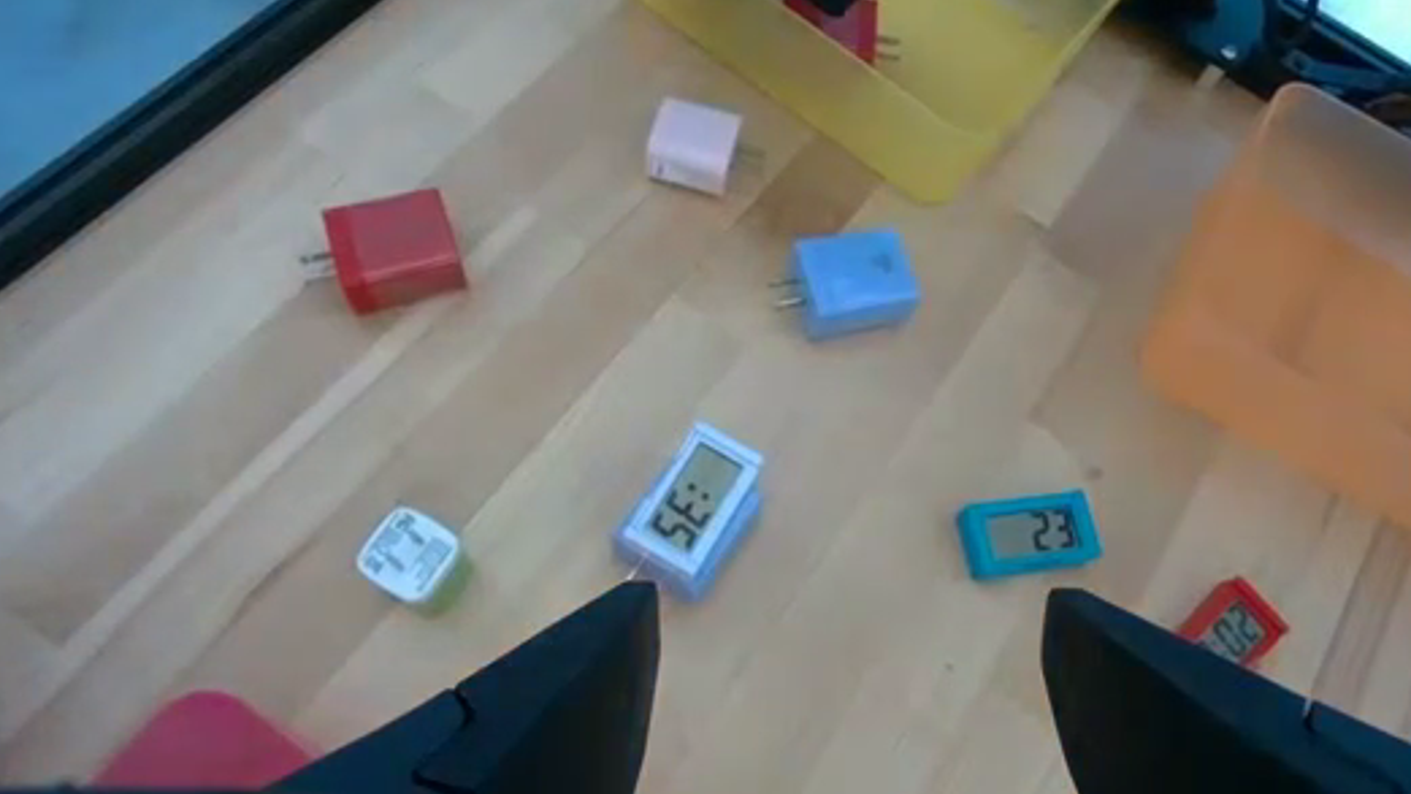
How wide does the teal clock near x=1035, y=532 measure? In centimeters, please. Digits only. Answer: 3.6
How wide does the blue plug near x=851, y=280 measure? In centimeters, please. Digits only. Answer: 6.1
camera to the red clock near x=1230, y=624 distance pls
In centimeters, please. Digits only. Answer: 42.1
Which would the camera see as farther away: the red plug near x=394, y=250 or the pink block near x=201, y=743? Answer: red plug
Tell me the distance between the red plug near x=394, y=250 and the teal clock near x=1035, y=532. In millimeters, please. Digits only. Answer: 332
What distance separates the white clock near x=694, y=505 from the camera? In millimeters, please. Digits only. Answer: 374
